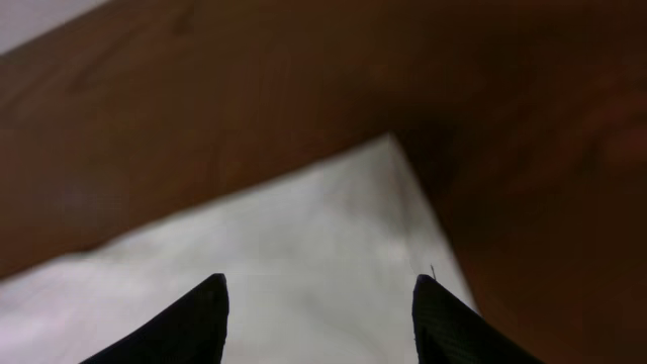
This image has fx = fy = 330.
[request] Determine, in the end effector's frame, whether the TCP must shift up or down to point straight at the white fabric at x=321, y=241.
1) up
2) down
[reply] 2
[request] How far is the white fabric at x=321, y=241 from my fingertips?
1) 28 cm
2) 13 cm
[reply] 2
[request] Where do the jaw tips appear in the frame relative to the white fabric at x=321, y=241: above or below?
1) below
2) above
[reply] 1
